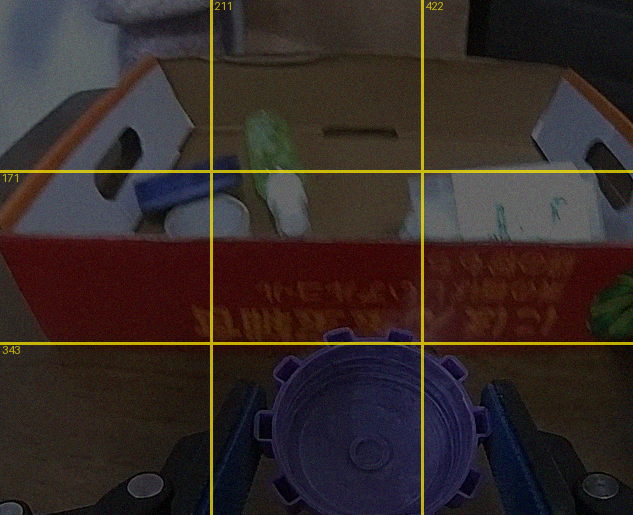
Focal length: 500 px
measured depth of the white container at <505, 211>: 0.189 m
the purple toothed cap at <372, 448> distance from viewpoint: 0.103 m
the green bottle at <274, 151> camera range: 0.295 m
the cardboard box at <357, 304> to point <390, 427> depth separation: 0.082 m
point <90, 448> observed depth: 0.178 m
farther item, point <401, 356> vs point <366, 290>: point <366, 290>
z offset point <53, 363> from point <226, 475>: 0.128 m
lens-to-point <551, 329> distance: 0.196 m
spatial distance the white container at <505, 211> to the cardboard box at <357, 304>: 0.070 m
